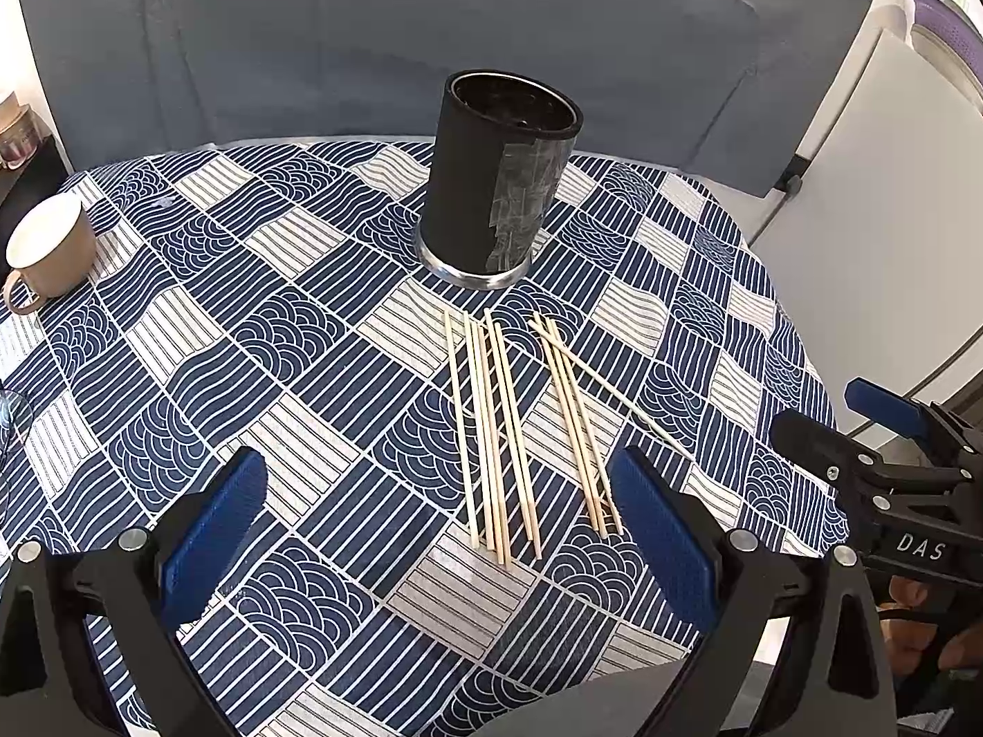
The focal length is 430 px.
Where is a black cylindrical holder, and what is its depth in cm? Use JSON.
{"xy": [497, 185], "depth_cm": 28.9}
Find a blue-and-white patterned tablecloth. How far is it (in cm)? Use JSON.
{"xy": [300, 365], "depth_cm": 31.6}
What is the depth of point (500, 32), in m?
0.39
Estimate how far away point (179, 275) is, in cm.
34.1
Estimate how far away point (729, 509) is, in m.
0.29
